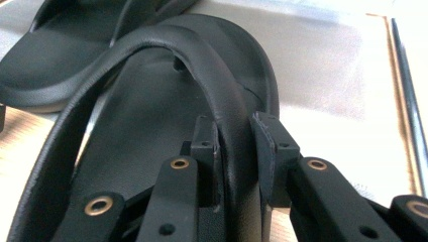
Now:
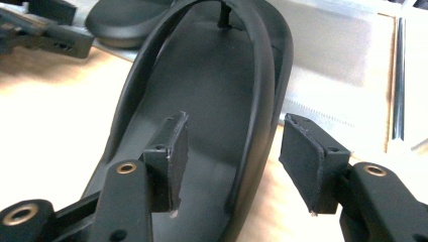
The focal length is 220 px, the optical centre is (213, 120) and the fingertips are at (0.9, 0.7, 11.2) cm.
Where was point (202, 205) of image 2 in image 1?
out of view
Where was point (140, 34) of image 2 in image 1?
[68, 95]
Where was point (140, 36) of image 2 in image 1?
[68, 97]
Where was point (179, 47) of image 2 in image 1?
[125, 103]
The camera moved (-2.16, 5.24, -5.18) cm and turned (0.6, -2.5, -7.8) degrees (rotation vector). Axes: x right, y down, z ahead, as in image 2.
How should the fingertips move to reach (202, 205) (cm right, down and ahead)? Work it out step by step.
Same point in image 1: out of view, so can't triangulate
Estimated depth ≈ 12.1 cm
Right of the camera = (x - centre x) * depth / focal length = (202 - 213) * 12.1 / 220 = -0.6 cm
Down from the camera = (y - centre y) * depth / focal length = (205 - 120) * 12.1 / 220 = 4.7 cm
Offset = (right, down, depth) - fingertips = (-0.6, 4.7, 12.1) - (0.9, 0.7, 11.2) = (-1.5, 4.0, 0.9) cm
If I closed now, would that point be between the fingertips? no
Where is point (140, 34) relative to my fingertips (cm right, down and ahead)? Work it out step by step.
Same point in image 1: (68, 95)
Lens distortion: small
Corrected for the turn = (68, 95) rotated by (-0.6, 2.5, 7.8) degrees = (86, 80)
Parallax in x = 86 - 140 = -54 px
Pixels from centre = 86 - 213 = -127 px
Depth = (focal length * move right - pixels from centre * move ahead) / parallax = (220 * (-2.16) - (-127) * (-5.18)) / (-54) = (-475.2 - 657.86) / (-54) = -1133.06 / (-54) = 21.0 cm
Right of the camera = (x - centre x) * depth / focal length = (140 - 213) * 21.0 / 220 = -7.0 cm
Down from the camera = (y - centre y) * depth / focal length = (34 - 120) * 21.0 / 220 = -8.2 cm
Offset = (right, down, depth) - fingertips = (-7.0, -8.2, 21.0) - (0.9, 0.7, 11.2) = (-7.9, -8.9, 9.8) cm
If I closed now, would that point be between the fingertips? no
